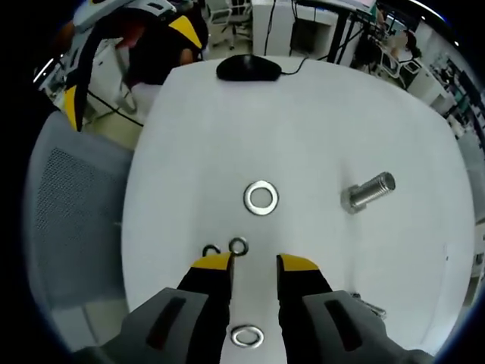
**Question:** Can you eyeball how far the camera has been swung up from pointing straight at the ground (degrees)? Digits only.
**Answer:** 21

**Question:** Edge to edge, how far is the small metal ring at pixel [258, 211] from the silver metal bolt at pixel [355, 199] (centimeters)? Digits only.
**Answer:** 7.0

